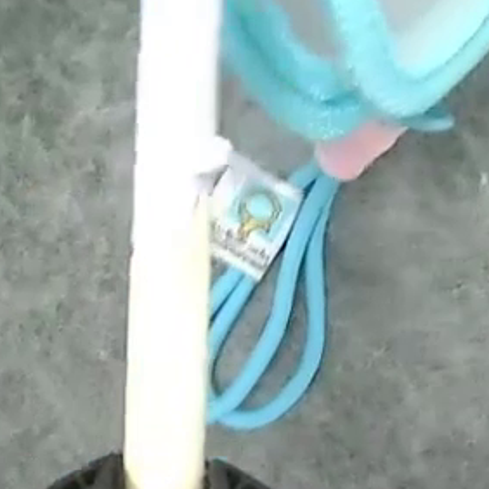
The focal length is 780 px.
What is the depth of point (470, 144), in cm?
25.8
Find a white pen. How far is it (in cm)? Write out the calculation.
Location: (172, 203)
Edge pixels: (129, 312), (207, 315)
Span in the image = sqrt((207 - 129)^2 + (315 - 312)^2) = 78 px
True span ≈ 1.3 cm
Depth = focal length * true span / span in the image = 780 * 1.3 / 78 = 13.0 cm
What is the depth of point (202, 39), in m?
0.128
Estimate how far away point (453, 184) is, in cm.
25.8
